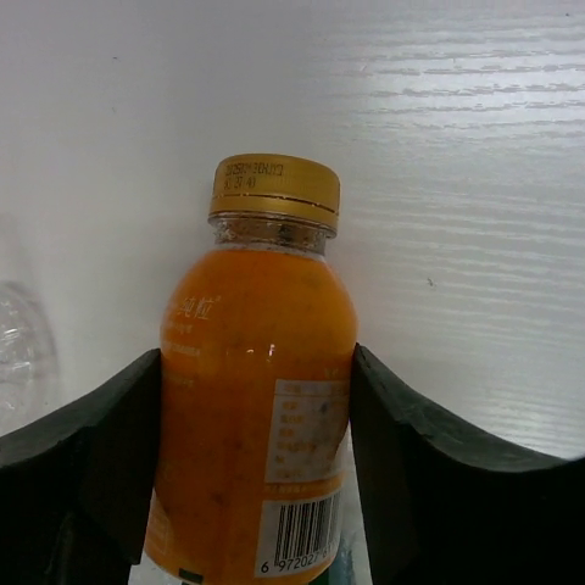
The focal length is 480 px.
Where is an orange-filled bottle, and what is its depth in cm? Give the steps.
Pixel: (261, 322)
Opposite edges: (162, 364), (349, 378)
Size in the image = √((349 - 162)² + (378 - 364)²) = 188 px
Real size ≈ 5.0 cm
Depth = focal length · real size / size in the image = 480 · 5.0 / 188 = 12.8 cm
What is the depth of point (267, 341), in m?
0.116
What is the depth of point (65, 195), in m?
0.190
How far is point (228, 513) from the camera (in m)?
0.117
